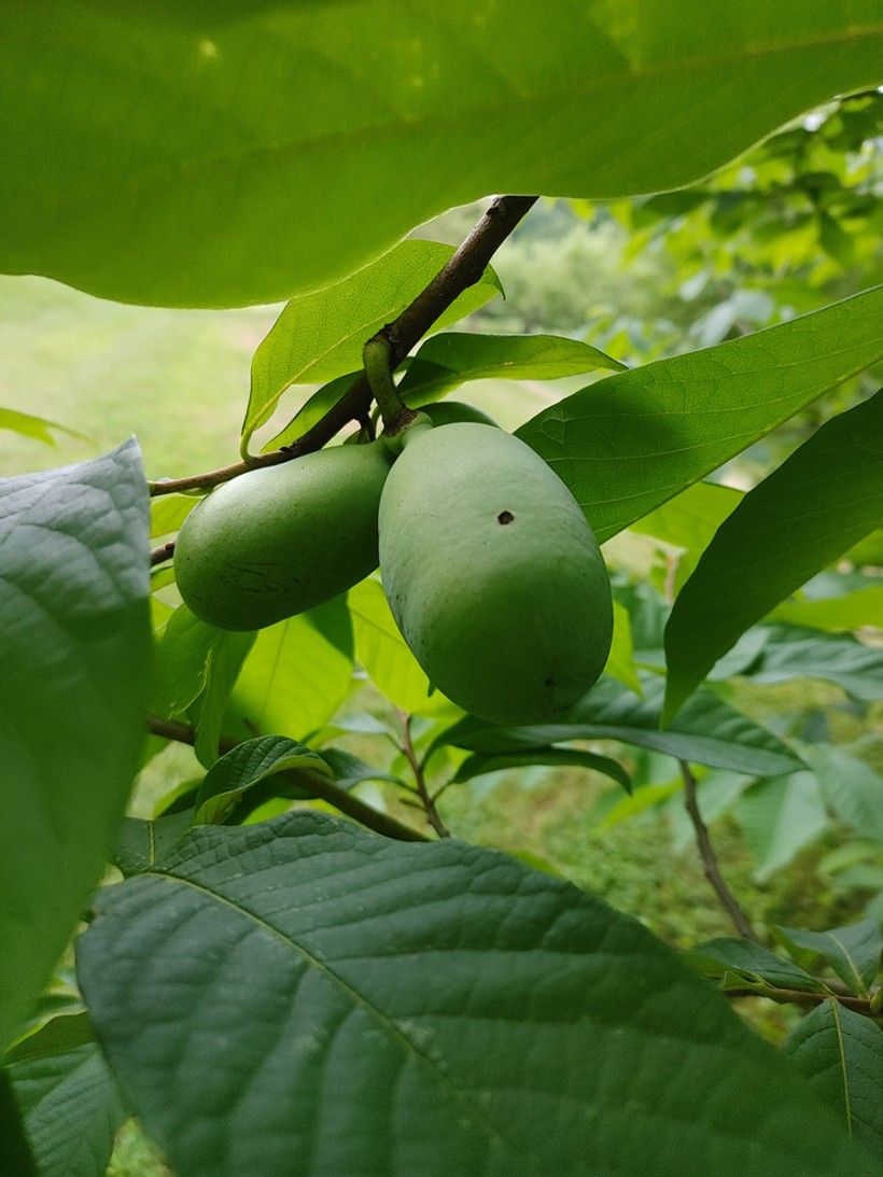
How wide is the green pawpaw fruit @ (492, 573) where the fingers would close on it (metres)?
0.058 metres
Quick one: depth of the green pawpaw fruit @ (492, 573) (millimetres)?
353 millimetres
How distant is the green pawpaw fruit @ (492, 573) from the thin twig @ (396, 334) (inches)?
5.5 inches
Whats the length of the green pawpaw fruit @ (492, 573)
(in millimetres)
85 millimetres
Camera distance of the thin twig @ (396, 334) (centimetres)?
46.1 centimetres
